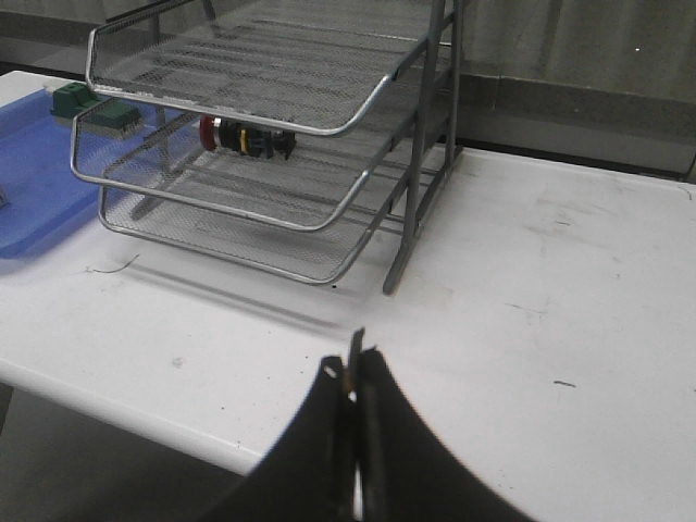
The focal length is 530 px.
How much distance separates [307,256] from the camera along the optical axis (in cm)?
50.7

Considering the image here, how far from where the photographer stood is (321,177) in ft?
1.982

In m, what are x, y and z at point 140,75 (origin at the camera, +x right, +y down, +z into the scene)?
(-0.171, -0.145, 0.454)

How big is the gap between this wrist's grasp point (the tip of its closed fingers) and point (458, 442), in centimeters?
27.1

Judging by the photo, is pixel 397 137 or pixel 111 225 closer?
pixel 397 137

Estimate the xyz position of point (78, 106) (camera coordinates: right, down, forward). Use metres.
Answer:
(-0.343, -0.184, 0.698)

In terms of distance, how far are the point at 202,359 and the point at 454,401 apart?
7.51 inches

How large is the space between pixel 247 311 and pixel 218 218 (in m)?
0.142

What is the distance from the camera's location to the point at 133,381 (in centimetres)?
39.6

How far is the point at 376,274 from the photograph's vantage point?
0.494 m

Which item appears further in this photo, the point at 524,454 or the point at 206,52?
the point at 206,52

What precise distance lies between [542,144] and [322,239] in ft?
1.028

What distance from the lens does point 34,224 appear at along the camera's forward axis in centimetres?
51.2

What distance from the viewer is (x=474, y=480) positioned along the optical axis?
69mm

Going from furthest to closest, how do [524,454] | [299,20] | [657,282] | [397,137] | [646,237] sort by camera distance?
[299,20] → [646,237] → [657,282] → [397,137] → [524,454]

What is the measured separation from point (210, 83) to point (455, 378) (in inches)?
12.01

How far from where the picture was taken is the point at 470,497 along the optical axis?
0.065m

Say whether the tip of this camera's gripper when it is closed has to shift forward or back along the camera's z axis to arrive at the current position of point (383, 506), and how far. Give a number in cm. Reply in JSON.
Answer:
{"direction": "back", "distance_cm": 5.3}

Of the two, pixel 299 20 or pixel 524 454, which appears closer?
pixel 524 454

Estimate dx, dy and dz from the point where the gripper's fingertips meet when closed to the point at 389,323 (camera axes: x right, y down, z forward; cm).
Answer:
(3.4, 3.0, 32.8)

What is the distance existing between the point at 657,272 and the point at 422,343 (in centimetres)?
24.3

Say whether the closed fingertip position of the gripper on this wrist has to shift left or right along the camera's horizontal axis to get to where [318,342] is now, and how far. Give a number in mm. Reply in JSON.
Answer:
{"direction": "left", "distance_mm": 24}

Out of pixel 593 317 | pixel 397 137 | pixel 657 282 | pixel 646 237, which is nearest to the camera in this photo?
pixel 397 137

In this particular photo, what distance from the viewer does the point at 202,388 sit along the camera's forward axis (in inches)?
15.37

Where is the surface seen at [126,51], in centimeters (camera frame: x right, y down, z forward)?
(-19.4, -17.5, 48.1)

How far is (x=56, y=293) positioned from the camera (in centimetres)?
47.1

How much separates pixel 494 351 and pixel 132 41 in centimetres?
41.4
